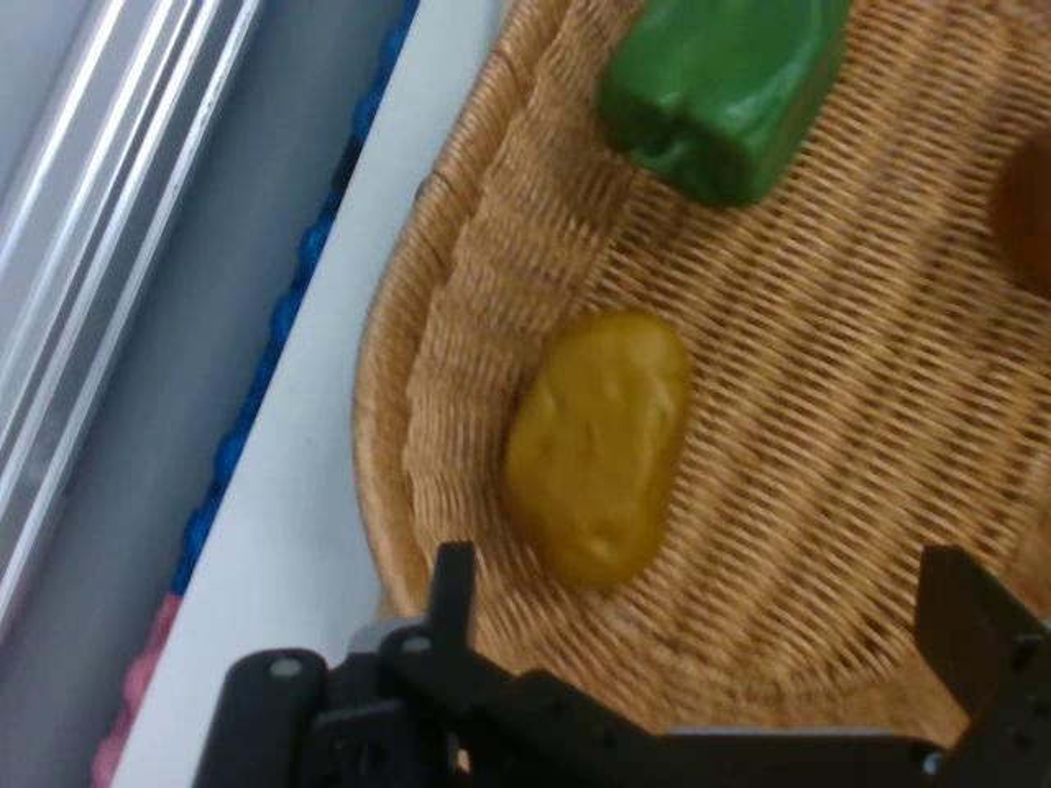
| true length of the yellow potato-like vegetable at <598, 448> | 9.3 cm. |
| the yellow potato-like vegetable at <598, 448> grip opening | 5.5 cm. |
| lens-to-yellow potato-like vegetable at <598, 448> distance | 31.9 cm. |
